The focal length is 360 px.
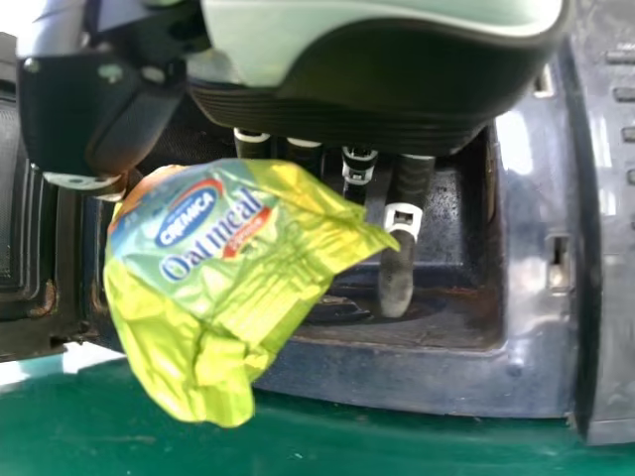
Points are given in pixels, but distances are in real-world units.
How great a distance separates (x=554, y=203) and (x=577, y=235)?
2.1cm

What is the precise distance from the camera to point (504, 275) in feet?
0.57

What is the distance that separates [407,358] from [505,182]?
0.11 meters

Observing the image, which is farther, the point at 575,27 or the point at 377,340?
the point at 377,340

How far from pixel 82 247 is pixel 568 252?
1.100 feet

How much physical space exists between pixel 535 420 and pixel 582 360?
47 mm

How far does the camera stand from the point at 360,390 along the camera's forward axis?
192 mm

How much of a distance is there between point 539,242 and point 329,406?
150 millimetres

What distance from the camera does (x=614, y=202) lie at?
0.421 feet

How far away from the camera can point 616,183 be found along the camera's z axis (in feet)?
0.42

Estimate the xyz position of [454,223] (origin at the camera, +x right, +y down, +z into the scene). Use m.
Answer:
(0.182, 0.014, 0.513)

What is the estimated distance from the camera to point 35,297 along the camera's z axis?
8.41 inches

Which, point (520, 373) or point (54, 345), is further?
point (54, 345)

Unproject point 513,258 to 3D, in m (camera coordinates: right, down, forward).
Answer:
(0.094, 0.023, 0.171)

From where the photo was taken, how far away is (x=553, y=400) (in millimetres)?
151

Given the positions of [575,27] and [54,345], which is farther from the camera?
[54,345]

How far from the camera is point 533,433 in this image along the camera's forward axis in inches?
5.85

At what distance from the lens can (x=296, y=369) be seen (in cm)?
20.6

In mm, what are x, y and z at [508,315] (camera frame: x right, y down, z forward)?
(91, 52, 168)

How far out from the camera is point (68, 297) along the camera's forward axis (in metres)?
0.24

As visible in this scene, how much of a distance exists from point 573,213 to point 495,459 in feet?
0.41
